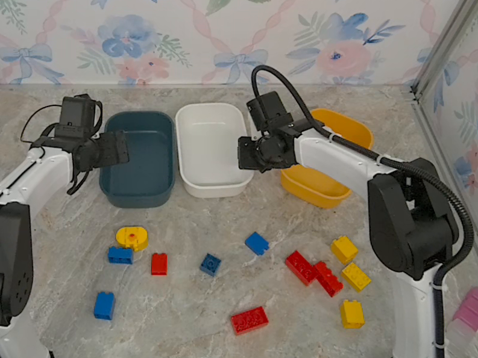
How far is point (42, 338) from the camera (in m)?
0.828
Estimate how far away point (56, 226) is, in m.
0.967
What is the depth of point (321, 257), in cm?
92.8
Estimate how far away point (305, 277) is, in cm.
88.1
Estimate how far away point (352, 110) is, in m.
1.191
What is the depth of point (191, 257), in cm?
92.9
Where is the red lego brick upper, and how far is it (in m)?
(295, 262), 0.902 m
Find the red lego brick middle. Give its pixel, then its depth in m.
(323, 276), 0.870 m
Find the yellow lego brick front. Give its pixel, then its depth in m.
(352, 311), 0.834 m
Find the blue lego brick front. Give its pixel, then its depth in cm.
(103, 308), 84.4 cm
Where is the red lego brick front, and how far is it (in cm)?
(250, 320), 83.3 cm
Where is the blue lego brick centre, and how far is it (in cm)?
(258, 244), 94.4 cm
